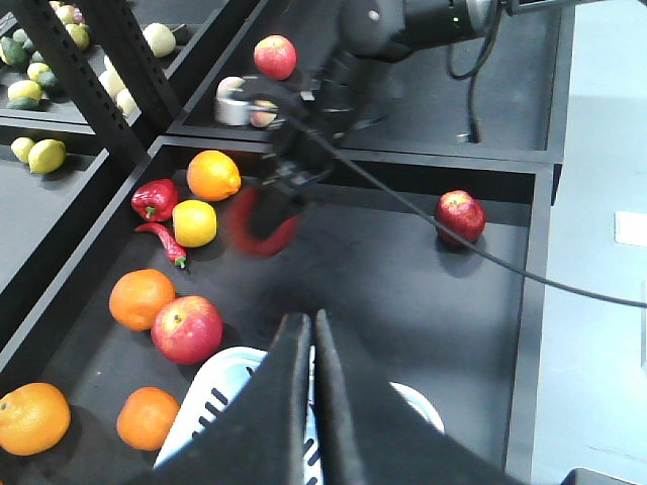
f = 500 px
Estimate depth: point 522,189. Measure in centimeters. Around 76.8 centimeters.
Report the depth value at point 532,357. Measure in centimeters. Looks like 57.4 centimeters.
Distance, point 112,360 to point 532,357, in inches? Approximately 23.9 inches.
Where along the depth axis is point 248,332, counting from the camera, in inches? I'd estimate 30.0 inches.
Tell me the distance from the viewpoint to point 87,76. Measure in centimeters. Estimated at 81.6 centimeters.
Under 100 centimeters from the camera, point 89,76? Yes
